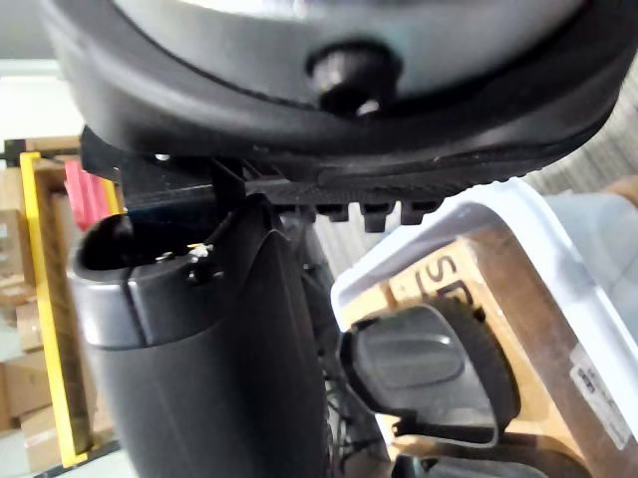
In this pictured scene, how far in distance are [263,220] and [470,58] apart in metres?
0.049

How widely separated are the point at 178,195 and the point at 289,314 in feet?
0.120

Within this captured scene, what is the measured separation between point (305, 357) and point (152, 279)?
0.046m

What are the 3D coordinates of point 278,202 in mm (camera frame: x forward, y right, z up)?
(92, -14, 12)

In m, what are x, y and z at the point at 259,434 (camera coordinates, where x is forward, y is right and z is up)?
(0.065, -0.014, -0.041)

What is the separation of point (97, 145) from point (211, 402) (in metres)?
0.060

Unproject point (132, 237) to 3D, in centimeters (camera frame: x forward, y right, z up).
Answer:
(6.5, -4.2, 0.1)

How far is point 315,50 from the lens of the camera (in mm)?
44

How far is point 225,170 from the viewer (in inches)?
2.57

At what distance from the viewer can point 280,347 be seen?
68mm

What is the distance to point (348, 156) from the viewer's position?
0.059m

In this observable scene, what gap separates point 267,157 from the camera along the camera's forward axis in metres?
0.059

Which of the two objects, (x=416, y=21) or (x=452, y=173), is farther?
(x=452, y=173)

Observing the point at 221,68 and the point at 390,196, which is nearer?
the point at 221,68

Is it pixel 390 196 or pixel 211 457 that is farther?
pixel 390 196

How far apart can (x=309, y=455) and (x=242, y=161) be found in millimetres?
77

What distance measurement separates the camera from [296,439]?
7.5cm

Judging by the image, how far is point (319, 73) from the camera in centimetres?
4.6

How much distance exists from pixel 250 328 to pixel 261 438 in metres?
0.026

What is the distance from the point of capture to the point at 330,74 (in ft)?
0.149

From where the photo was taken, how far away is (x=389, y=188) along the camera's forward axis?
0.084 meters
